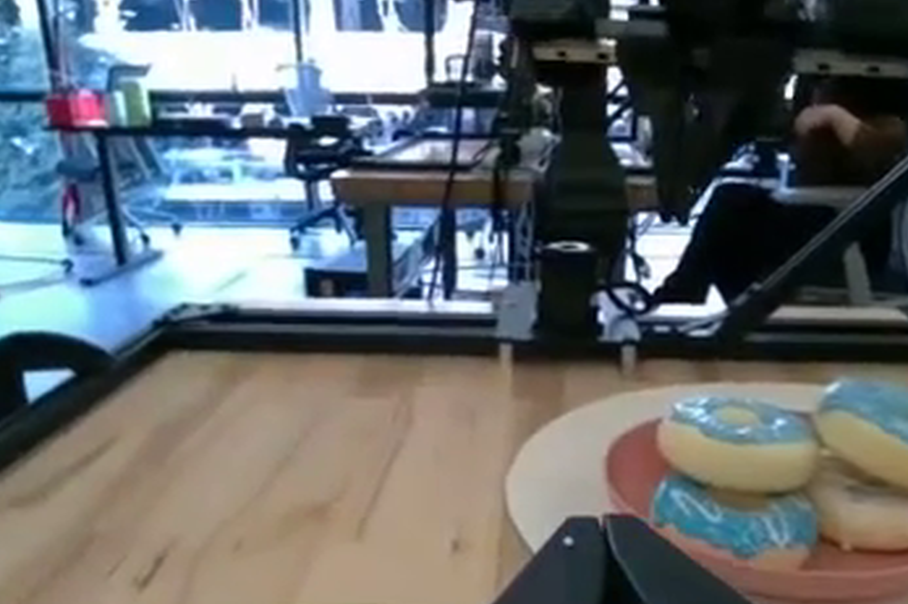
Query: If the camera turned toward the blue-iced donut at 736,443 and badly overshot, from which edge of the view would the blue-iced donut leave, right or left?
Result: Left
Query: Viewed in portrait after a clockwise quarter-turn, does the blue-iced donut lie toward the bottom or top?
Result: Bottom
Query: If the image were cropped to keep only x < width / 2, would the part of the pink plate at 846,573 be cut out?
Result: Yes
